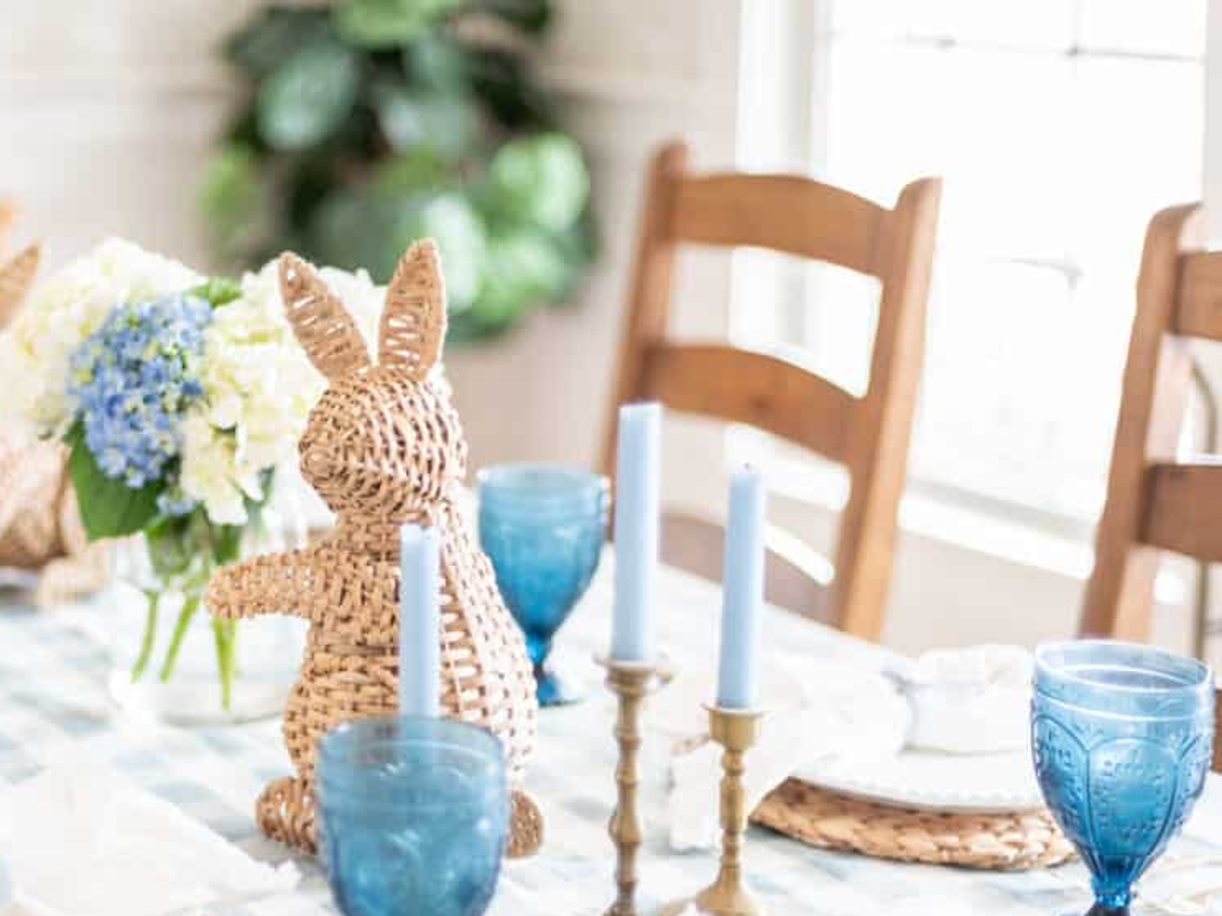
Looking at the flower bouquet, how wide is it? ~0.30 m
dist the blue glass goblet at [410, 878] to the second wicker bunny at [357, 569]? ~0.34 m
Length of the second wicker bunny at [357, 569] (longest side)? ~0.34 m
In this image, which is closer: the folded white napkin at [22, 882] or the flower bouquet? the folded white napkin
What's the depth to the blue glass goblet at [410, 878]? ~1.63 m
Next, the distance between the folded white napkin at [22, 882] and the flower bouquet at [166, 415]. ~0.41 m
